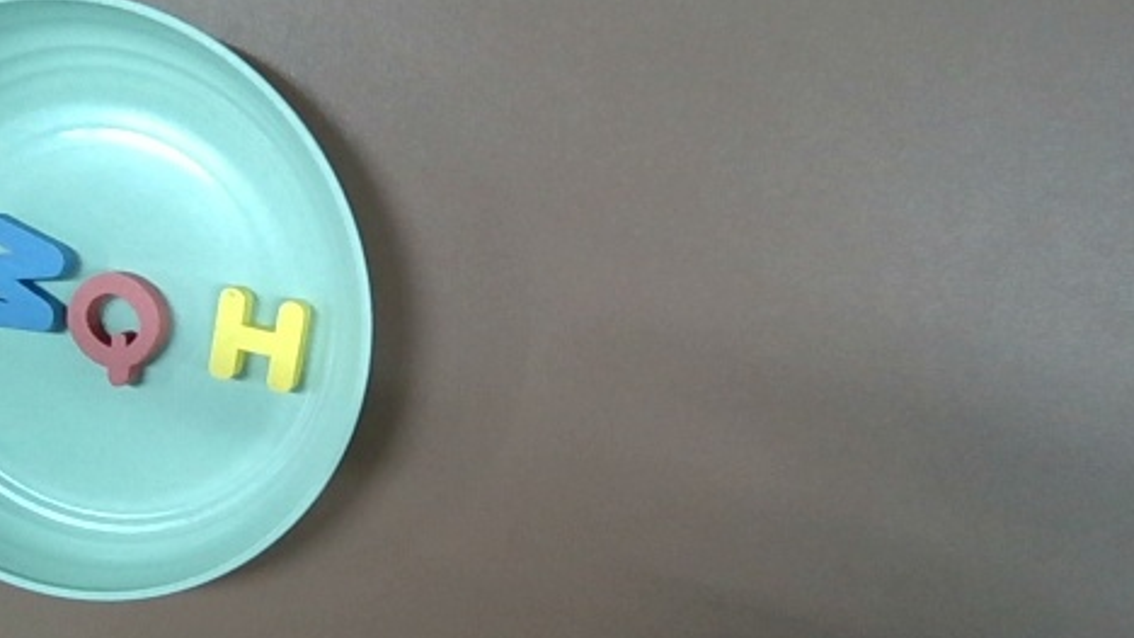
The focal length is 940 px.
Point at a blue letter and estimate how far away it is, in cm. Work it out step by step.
Pixel: (20, 275)
Edges: (16, 328), (32, 230)
Span in pixels = sqrt((32 - 16)**2 + (328 - 230)**2) = 99 px
True span ~ 3.4 cm
Distance = focal length * true span / span in pixels = 940 * 3.4 / 99 = 32.3 cm
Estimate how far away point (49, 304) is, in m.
0.321
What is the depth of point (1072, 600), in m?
0.330
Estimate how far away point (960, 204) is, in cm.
30.4
